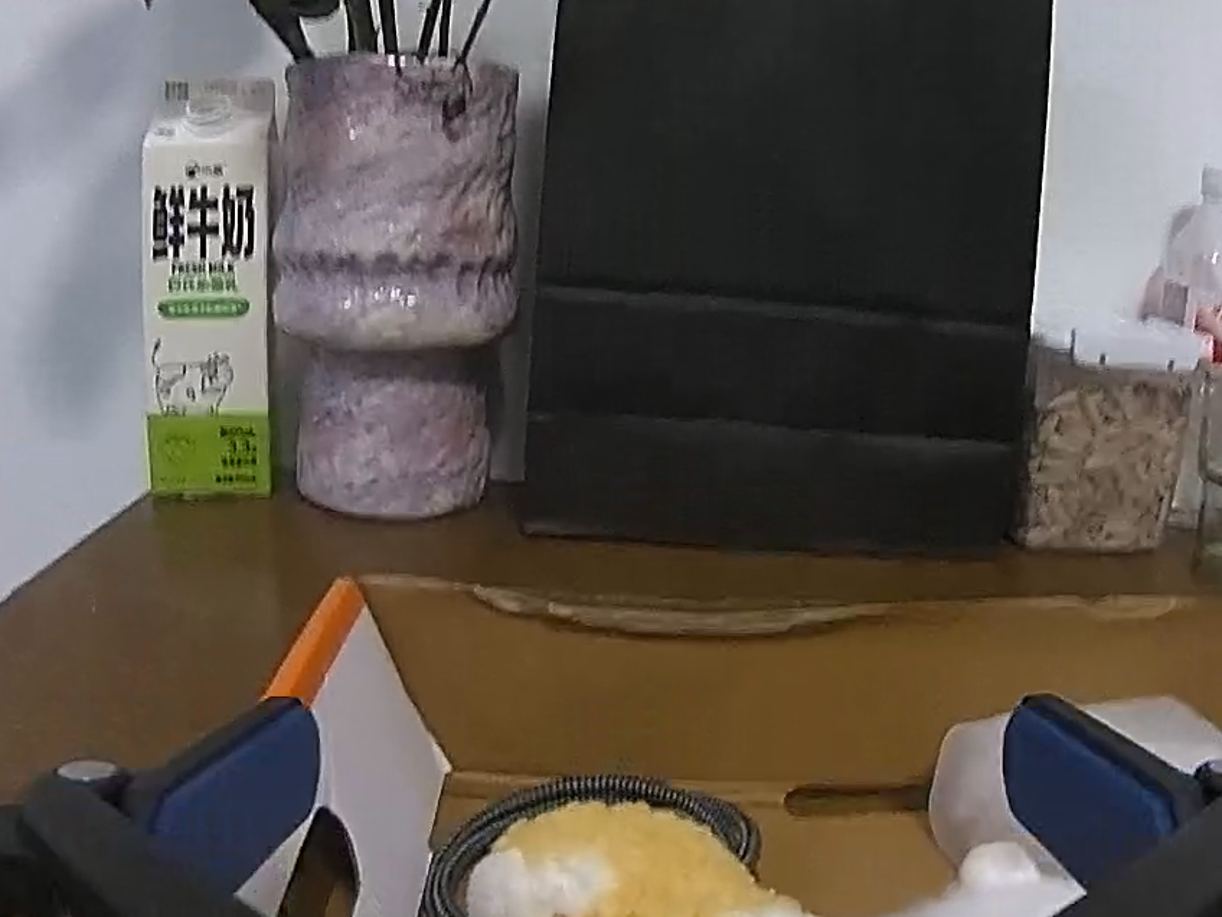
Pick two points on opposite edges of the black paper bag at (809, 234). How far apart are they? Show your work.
Actual size ≈ 25.5 cm
Edges: (536, 219), (1036, 247)
Apparent size = √((1036 − 536)² + (247 − 219)²) = 501 px
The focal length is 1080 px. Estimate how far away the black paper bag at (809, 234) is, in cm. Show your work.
Depth = focal length × actual size ÷ apparent size = 1080 × 25.5 ÷ 501 = 55.0 cm
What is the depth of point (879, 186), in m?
0.522
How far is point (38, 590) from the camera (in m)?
0.433
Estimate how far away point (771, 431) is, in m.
0.548
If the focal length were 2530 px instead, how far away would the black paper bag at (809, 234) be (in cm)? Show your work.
Depth = focal length × actual size ÷ apparent size = 2530 × 25.5 ÷ 501 = 128.8 cm
